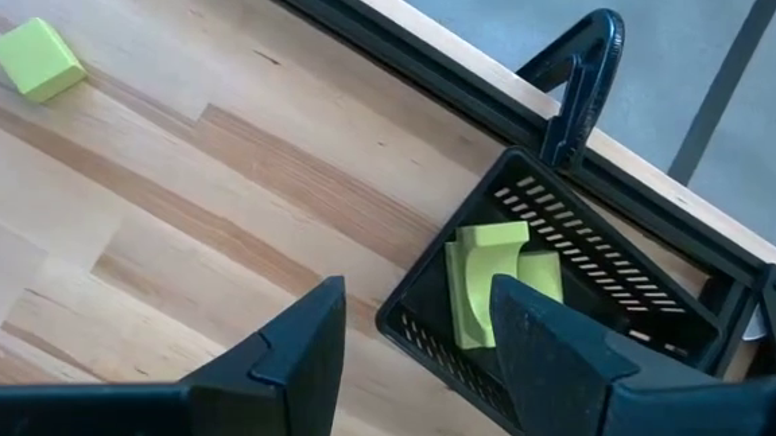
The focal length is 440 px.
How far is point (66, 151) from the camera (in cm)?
23.6
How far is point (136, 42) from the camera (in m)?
0.243
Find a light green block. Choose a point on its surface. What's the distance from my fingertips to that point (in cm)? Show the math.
Where the fingertips would meet: at (423, 294), depth ≈ 10.9 cm
Light green block: at (30, 50), depth ≈ 22.3 cm
Forward = object depth - fingertip depth = 22.3 - 10.9 = 11.4 cm
Right of the fingertips ≈ -19.1 cm
Down from the fingertips ≈ -10.6 cm
Straight-line distance = sqrt(forward^2 + right^2 + down^2) = sqrt(11.4^2 + (-19.1)^2 + (-10.6)^2) = 24.6 cm
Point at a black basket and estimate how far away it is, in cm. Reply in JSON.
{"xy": [620, 289], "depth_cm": 25.8}
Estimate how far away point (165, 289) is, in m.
0.241
